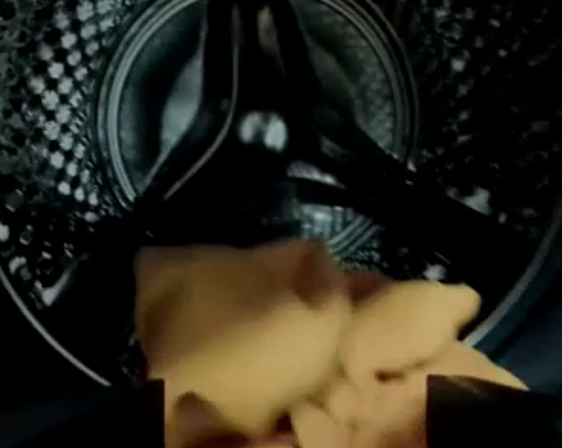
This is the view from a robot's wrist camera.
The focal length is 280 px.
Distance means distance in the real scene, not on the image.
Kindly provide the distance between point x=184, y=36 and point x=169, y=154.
17.6 cm
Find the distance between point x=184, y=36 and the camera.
37.5 cm
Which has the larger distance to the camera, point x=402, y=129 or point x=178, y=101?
point x=402, y=129
